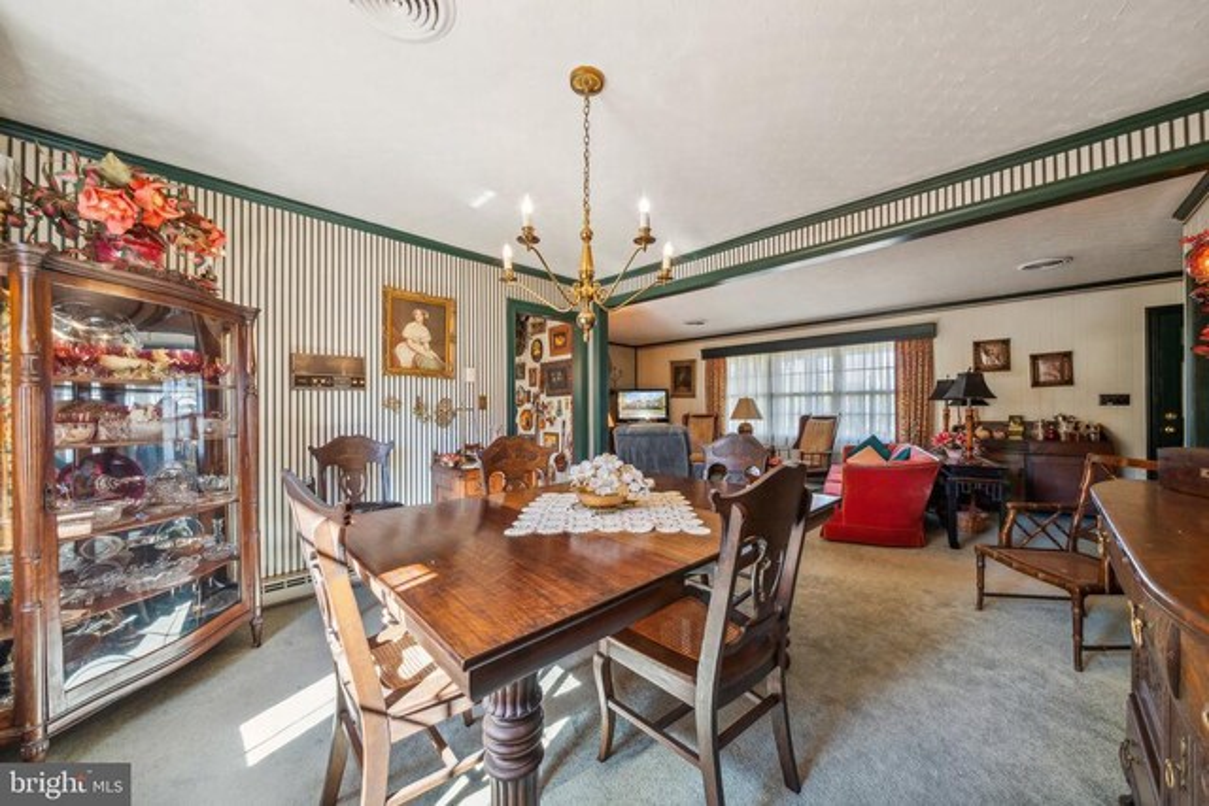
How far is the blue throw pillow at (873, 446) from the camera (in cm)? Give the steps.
Edge pixels: (851, 450), (891, 454)
Real size ≈ 36.5 cm
Size in pixels = sqrt((891 - 851)^2 + (454 - 450)^2) = 40 px
Focal length ≈ 440 px
Distance = focal length * real size / size in pixels = 440 * 36.5 / 40 = 401.5 cm
